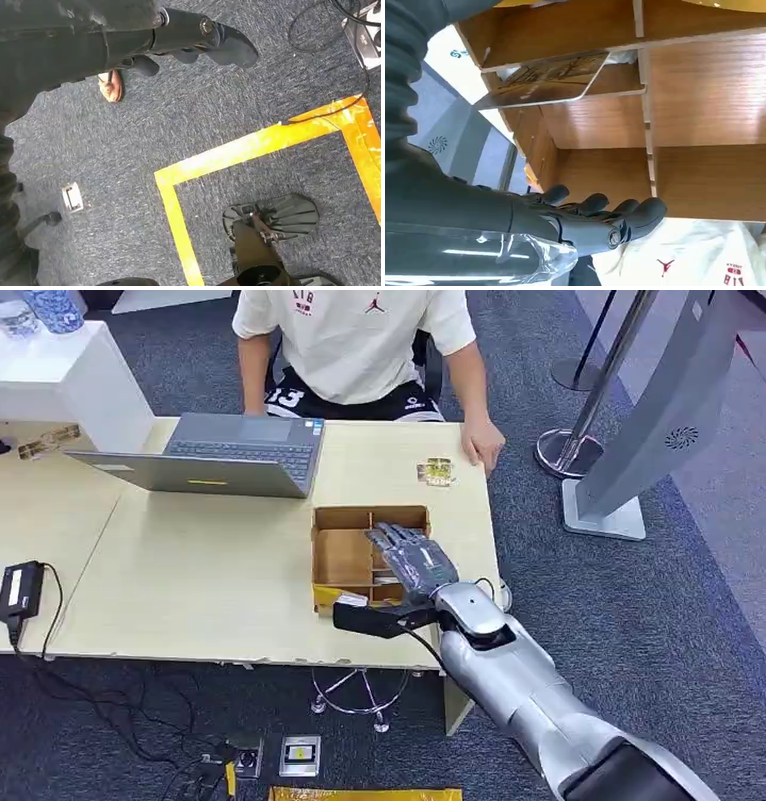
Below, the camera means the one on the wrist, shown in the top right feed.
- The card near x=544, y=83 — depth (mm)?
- 115 mm.
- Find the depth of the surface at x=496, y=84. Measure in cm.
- Roughly 17.1 cm from the viewpoint.
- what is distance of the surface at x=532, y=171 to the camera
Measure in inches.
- 8.3 in, roughly.
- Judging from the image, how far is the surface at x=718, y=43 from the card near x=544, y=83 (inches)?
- The distance is about 4.5 in.
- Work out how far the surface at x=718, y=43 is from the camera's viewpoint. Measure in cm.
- Maybe 15.3 cm.
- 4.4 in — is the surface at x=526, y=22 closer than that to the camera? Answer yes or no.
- No.
